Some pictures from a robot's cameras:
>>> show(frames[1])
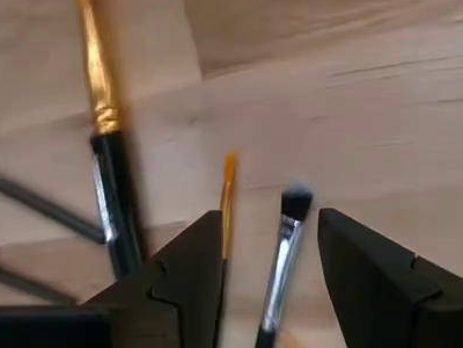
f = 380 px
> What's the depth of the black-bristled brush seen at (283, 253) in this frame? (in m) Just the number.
0.122
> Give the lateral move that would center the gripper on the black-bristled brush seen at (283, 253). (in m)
right by 0.003
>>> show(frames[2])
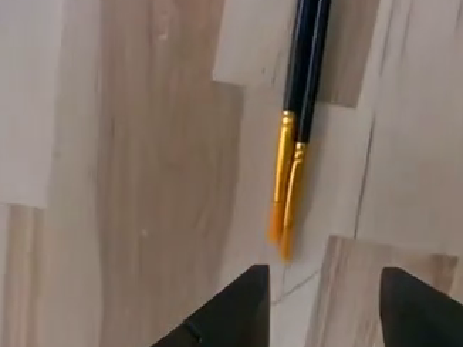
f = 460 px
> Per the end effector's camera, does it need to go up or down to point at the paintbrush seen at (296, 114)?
up
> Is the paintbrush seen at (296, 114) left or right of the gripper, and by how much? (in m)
left by 0.007
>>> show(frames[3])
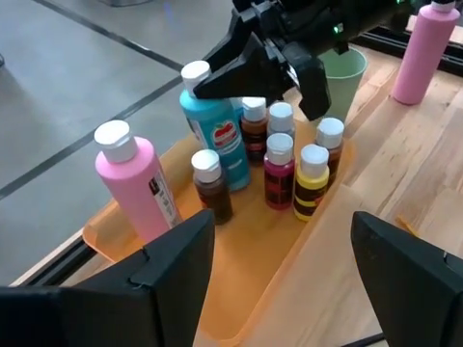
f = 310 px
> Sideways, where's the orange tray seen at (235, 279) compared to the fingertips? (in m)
left by 0.034
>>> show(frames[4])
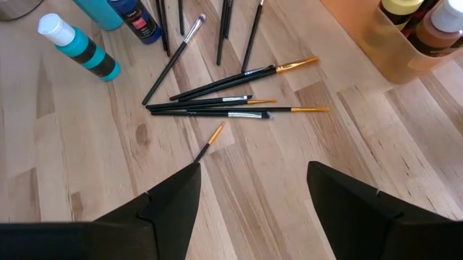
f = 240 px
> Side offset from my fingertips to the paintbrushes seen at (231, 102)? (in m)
left by 0.017
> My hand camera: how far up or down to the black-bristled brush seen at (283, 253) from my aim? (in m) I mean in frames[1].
down by 0.016
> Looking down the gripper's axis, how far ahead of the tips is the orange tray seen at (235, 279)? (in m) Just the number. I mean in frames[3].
0.175
